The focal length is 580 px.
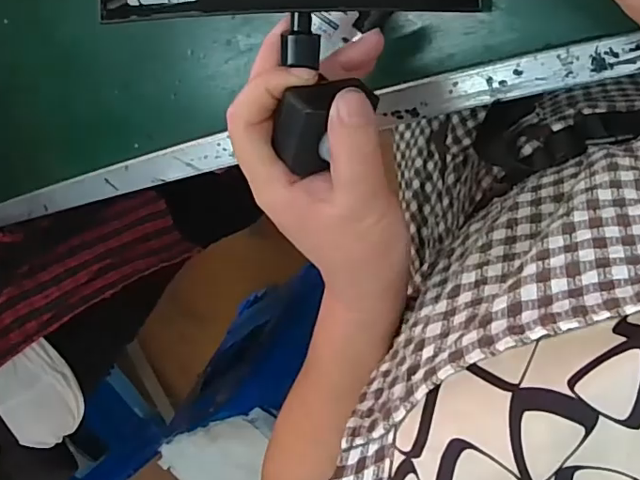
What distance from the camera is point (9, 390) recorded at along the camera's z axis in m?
0.49

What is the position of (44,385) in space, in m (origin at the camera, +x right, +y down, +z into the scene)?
(-0.280, 0.149, 0.519)

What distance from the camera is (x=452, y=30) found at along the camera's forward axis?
30.4 centimetres

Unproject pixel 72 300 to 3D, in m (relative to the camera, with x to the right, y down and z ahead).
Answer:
(-0.262, 0.067, 0.566)

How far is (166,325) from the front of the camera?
156.2cm

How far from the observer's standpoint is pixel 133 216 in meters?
0.68

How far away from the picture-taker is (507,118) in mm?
352

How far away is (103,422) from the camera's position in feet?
5.06

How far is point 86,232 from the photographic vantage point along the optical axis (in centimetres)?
60.8

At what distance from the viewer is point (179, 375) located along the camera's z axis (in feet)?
5.19

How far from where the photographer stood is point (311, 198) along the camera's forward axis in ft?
0.83
